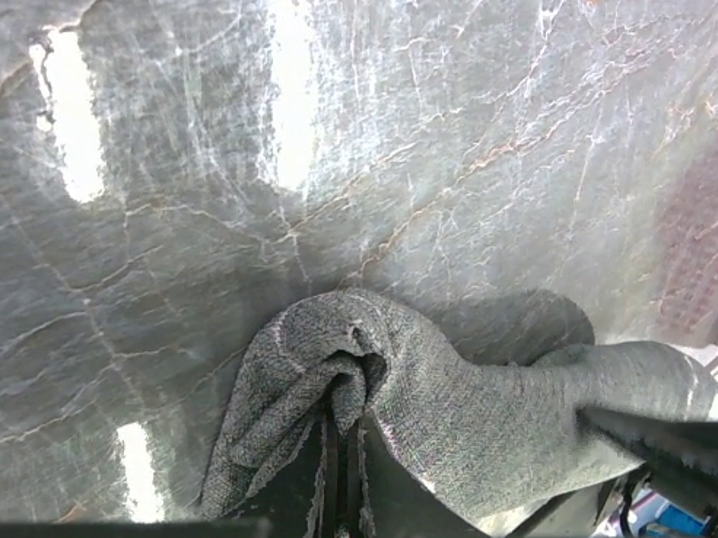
Left/right offset of the cloth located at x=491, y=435 with respect to the end effector?
A. right by 45 mm B. left by 45 mm
Answer: A
Tell me the distance from the camera to the cloth.
A. 178 mm B. 107 mm
Answer: A
